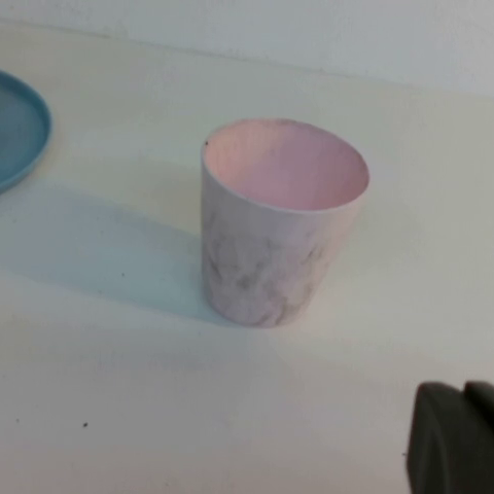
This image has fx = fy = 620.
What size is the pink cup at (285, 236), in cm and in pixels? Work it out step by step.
True span ≈ 10.0 cm
Opposite edges: (285, 119), (285, 322)
Apparent span = 322 - 119 = 203 px
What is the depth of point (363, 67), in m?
0.562
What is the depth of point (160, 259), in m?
0.343
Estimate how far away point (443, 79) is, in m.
0.563
